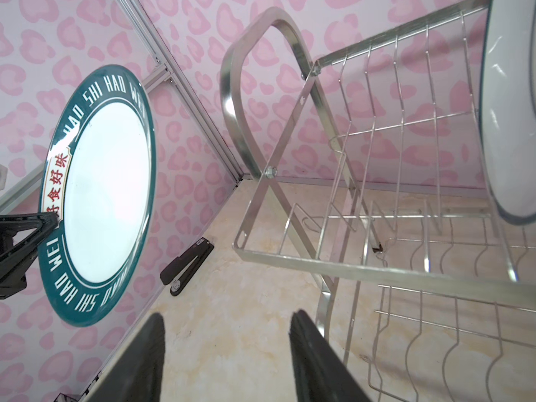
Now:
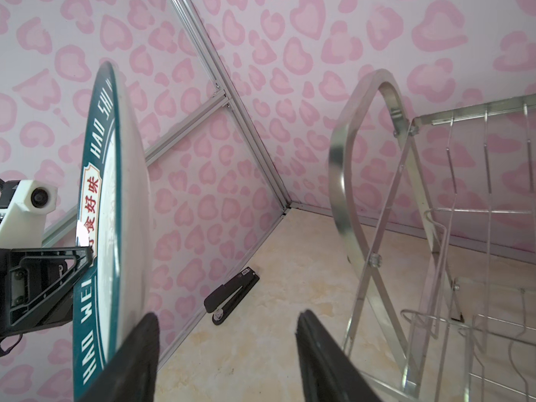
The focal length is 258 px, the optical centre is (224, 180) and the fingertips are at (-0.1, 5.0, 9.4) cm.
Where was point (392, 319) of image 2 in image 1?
[296, 226]
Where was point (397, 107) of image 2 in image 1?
[297, 45]
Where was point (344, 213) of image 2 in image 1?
[237, 130]
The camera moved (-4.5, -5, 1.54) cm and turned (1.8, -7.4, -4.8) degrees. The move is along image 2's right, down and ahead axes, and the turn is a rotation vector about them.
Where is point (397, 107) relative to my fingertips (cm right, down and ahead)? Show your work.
Same point in image 1: (297, 45)
Lens distortion: small
Without the rotation = (297, 45) rotated by (-1.8, 7.4, 4.8) degrees = (344, 57)
Disparity in x = 344 - 397 = -53 px
Pixels from centre = 344 - 224 = 120 px
Depth = (focal length * move right - pixels from centre * move ahead) / disparity = (258 * (-4.5) - 120 * 1.54) / (-53) = (-1161 - 184.8) / (-53) = -1345.8 / (-53) = 25.4 cm
Right of the camera: about 17.1 cm
Down from the camera: about -6.7 cm
From the fingertips = (right, down, depth) - fingertips = (17.1, -6.7, 25.4) - (-0.1, 5.0, 9.4) = (17.2, -11.7, 16.0) cm
Between the fingers? no
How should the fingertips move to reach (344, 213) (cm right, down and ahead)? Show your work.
Same point in image 1: (237, 130)
Lens distortion: small
Without the rotation = (237, 130) rotated by (-1.8, 7.4, 4.8) degrees = (274, 140)
Disparity in y = 140 - 213 = -73 px
Pixels from centre = 140 - 180 = -40 px
Depth = (focal length * move down - pixels from centre * move ahead) / disparity = (258 * (-5) - (-40) * 1.54) / (-73) = (-1290 - (-61.6)) / (-73) = -1228.4 / (-73) = 16.8 cm
Right of the camera = (x - centre x) * depth / focal length = (344 - 224) * 16.8 / 258 = 7.8 cm
Down from the camera = (y - centre y) * depth / focal length = (213 - 180) * 16.8 / 258 = 2.1 cm
From the fingertips = (right, down, depth) - fingertips = (7.8, 2.1, 16.8) - (-0.1, 5.0, 9.4) = (7.9, -2.9, 7.4) cm
Between the fingers? no
